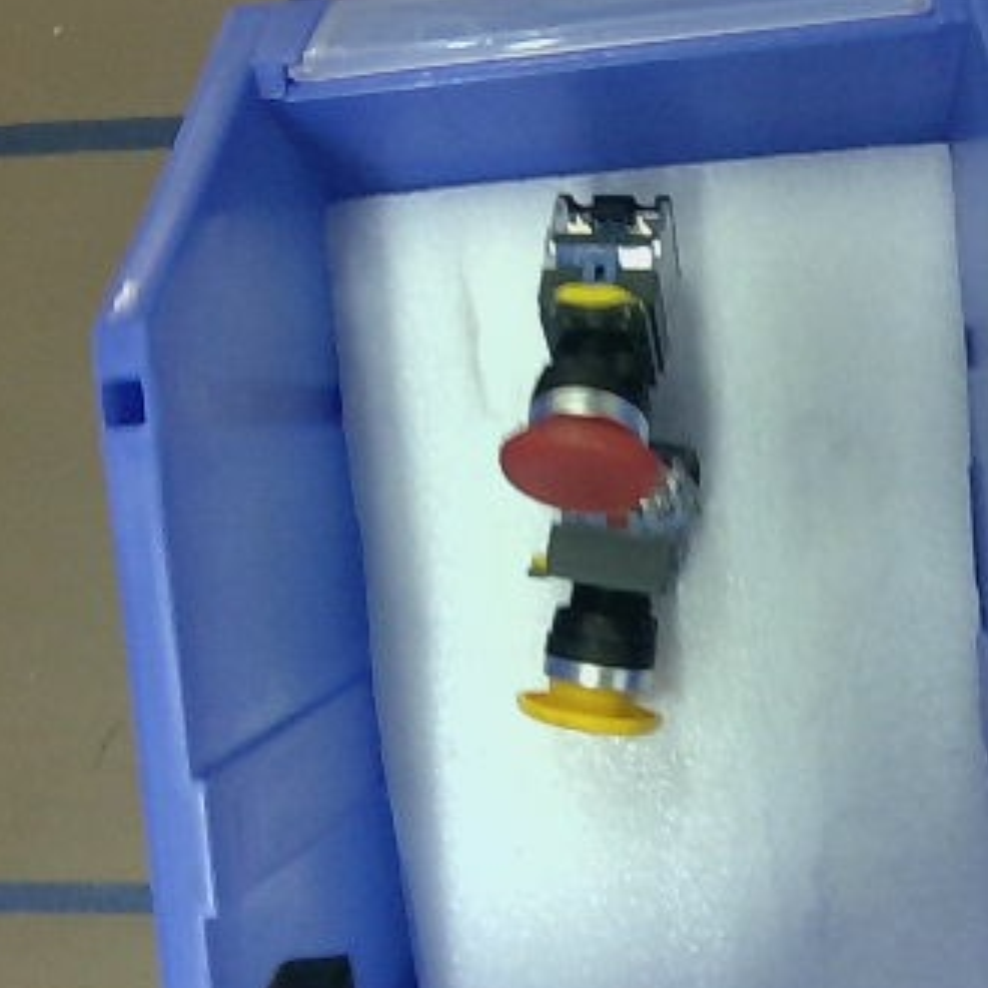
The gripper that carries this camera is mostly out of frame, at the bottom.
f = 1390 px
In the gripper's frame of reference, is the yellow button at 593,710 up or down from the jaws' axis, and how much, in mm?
The up/down offset of the yellow button at 593,710 from the tool axis, in the end effector's frame, is 36 mm down.

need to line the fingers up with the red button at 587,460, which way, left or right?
Left.

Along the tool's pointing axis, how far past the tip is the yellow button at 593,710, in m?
It's 0.244 m.

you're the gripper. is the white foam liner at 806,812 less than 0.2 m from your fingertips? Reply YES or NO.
NO.

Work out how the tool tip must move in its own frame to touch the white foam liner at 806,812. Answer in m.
It's 0.030 m to the right, 0.075 m down and 0.268 m forward.

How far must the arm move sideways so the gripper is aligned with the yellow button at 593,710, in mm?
Best guess: 35 mm to the left.

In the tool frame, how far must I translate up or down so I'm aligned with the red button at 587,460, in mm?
The TCP, moving up or down in the gripper frame to center on the red button at 587,460, needs to go 39 mm up.

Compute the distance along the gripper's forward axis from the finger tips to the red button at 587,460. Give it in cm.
23.1 cm or so.

